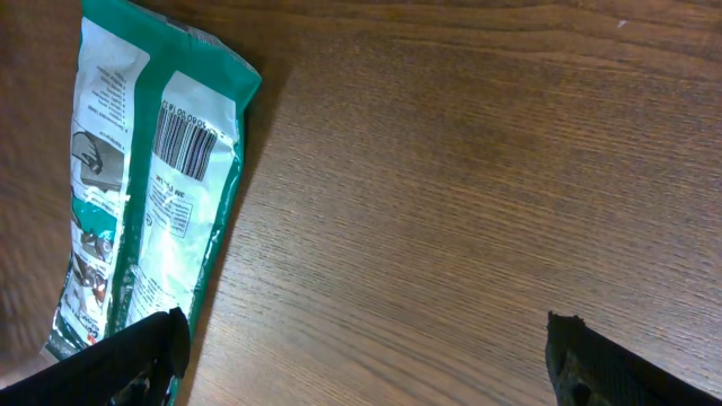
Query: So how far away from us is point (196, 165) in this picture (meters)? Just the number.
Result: 0.194
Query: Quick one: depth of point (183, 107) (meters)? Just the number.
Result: 0.189
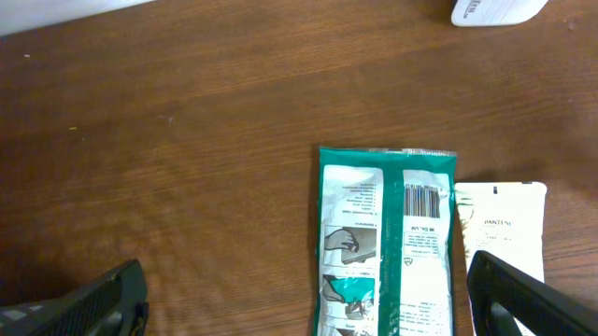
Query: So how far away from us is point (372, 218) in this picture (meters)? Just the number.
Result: 0.303
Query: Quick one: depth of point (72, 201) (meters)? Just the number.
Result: 0.356
